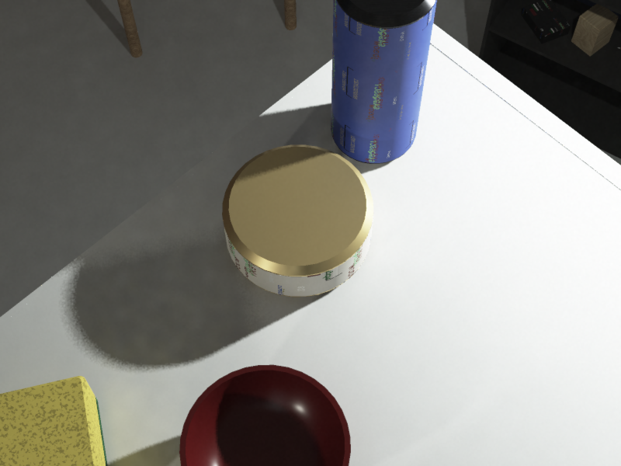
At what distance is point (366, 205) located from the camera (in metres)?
0.564

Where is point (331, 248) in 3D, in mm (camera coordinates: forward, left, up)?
(551, -12, -8)

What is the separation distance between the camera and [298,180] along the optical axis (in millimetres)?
572

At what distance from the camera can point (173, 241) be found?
23.37 inches

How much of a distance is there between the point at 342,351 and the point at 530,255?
0.409 ft

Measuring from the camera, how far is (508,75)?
7.852ft

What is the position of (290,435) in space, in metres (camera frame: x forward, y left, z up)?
(0.533, 0.010, -0.106)

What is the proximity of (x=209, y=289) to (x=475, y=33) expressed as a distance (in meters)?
2.009

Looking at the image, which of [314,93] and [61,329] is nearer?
[61,329]

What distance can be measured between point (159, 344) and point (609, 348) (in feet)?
0.818

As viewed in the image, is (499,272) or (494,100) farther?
(494,100)

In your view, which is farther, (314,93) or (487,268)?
(314,93)

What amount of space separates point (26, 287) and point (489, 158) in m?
1.689

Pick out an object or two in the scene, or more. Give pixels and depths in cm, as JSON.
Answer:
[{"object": "can", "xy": [298, 220], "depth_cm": 56.0}]

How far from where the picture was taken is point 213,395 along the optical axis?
524 millimetres

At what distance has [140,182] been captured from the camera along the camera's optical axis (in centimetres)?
226.8

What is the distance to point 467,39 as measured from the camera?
2.456m

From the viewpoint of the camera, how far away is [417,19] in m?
0.505
